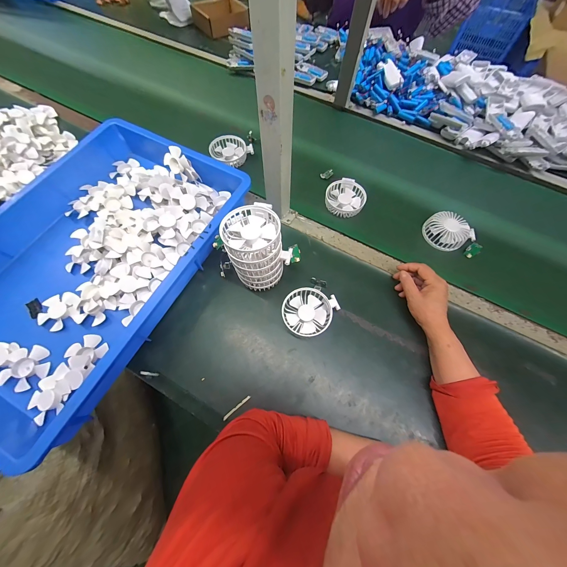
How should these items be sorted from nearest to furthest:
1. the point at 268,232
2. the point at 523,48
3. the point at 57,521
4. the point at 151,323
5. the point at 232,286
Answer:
the point at 268,232 < the point at 151,323 < the point at 232,286 < the point at 57,521 < the point at 523,48

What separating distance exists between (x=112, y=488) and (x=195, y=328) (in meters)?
0.655

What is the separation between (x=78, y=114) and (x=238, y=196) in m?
0.558

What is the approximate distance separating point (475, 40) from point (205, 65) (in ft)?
6.587

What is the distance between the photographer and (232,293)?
47.2 cm

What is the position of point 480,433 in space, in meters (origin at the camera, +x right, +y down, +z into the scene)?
(0.278, 0.212, 0.338)

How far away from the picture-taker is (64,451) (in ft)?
2.084

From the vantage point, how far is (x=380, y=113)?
25.98 inches

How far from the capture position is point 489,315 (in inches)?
18.22

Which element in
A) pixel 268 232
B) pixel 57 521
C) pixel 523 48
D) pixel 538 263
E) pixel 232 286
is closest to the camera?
pixel 268 232

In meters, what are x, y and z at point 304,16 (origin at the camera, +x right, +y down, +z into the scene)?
(0.073, -0.941, 0.846)

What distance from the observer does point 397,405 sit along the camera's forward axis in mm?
406

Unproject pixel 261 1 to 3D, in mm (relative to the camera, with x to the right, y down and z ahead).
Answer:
(-22, -283, 241)

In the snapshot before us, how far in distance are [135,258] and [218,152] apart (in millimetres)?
327

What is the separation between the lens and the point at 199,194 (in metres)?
0.498

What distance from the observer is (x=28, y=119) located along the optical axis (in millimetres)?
584

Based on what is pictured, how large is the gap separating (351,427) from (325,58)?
3.342 feet

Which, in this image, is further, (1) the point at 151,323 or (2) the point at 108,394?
(2) the point at 108,394

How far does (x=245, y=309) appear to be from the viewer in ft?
1.520

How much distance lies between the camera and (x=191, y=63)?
0.712 meters

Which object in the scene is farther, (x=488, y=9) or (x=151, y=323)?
(x=488, y=9)

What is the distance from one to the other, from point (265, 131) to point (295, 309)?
296 millimetres

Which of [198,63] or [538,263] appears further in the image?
[198,63]
